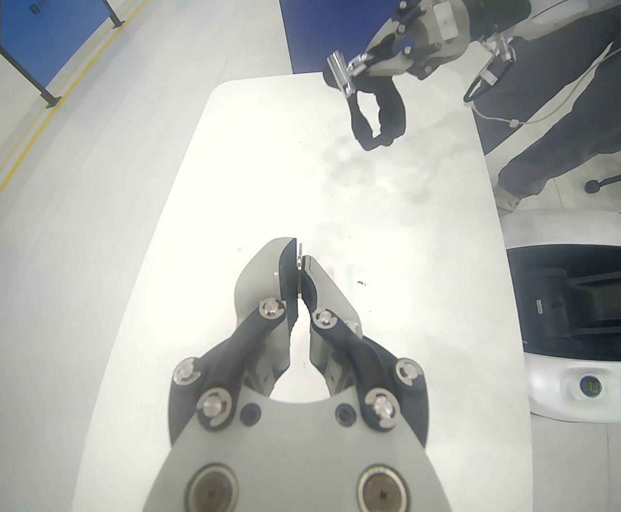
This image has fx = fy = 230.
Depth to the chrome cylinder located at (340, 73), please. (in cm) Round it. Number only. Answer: 28
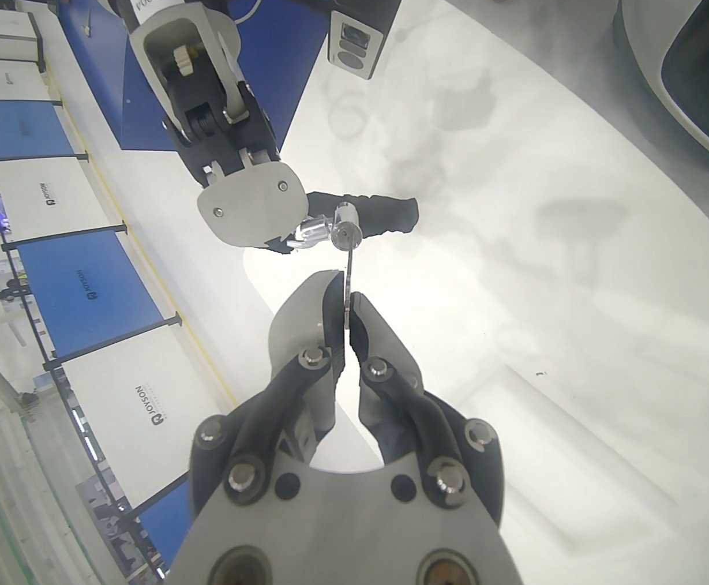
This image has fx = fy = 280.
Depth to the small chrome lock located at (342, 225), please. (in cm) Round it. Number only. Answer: 17
